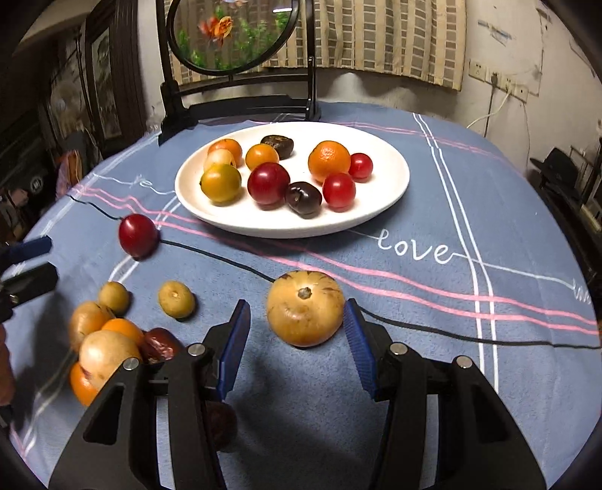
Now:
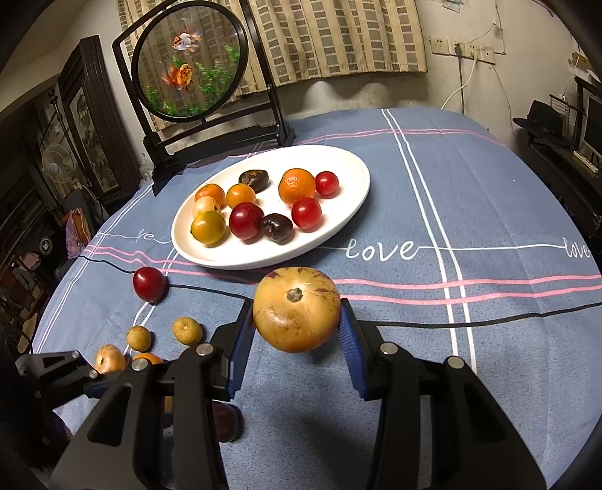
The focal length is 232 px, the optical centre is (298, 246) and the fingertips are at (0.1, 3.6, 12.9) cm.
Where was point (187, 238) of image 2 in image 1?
[194, 190]
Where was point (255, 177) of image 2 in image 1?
[280, 142]
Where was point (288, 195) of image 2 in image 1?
[321, 167]
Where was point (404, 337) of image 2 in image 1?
[437, 345]
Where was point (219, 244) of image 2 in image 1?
[231, 203]
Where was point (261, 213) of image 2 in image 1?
[287, 179]
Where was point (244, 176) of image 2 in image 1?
[268, 139]
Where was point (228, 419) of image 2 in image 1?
[221, 420]
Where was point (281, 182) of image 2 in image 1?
[313, 152]
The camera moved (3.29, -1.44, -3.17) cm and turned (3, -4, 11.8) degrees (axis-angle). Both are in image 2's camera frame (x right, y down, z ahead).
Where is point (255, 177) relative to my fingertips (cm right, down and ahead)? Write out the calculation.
Same point in image 1: (280, 142)
Lens distortion: small
Without the rotation = (280, 142) rotated by (-3, 4, -11.8) degrees = (277, 161)
Shift in x = 277 - 255 = 22 px
Pixels from centre = 277 - 298 = -21 px
Depth = (focal length * move right - pixels from centre * move ahead) / shift = (232 * 3.29 - (-21) * (-3.17)) / 22 = (763.28 - 66.57) / 22 = 696.71 / 22 = 31.7 cm
Right of the camera: about -6.1 cm
Down from the camera: about -9.8 cm
Offset = (right, down, depth) - fingertips = (-6.1, -9.8, 31.7) - (0.1, 3.6, 12.9) = (-6.2, -13.4, 18.8) cm
Between the fingers? no
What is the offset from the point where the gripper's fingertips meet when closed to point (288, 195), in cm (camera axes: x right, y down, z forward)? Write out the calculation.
Same point in image 1: (321, 167)
Lens distortion: small
Without the rotation = (321, 167) rotated by (-3, 4, -11.8) degrees = (322, 175)
Shift in x = 322 - 288 = 34 px
Pixels from centre = 322 - 298 = 24 px
Depth = (focal length * move right - pixels from centre * move ahead) / shift = (232 * 3.29 - 24 * (-3.17)) / 34 = (763.28 - (-76.08)) / 34 = 839.36 / 34 = 24.7 cm
Right of the camera = (x - centre x) * depth / focal length = (288 - 298) * 24.7 / 232 = -1.1 cm
Down from the camera = (y - centre y) * depth / focal length = (195 - 246) * 24.7 / 232 = -5.4 cm
Offset = (right, down, depth) - fingertips = (-1.1, -5.4, 24.7) - (0.1, 3.6, 12.9) = (-1.2, -9.0, 11.8) cm
Between the fingers? no
